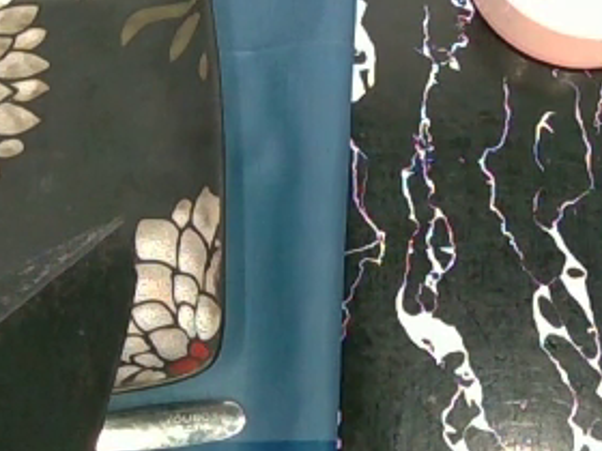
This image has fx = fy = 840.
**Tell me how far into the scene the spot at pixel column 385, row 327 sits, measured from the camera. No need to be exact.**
Roughly 33 cm

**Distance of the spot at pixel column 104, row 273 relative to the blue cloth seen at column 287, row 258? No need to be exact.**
Roughly 20 cm

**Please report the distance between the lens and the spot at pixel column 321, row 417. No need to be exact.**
Roughly 31 cm

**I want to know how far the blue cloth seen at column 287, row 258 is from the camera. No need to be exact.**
Roughly 33 cm

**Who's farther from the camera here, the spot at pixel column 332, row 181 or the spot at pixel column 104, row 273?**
The spot at pixel column 332, row 181

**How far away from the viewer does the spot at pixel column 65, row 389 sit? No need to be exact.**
Roughly 12 cm

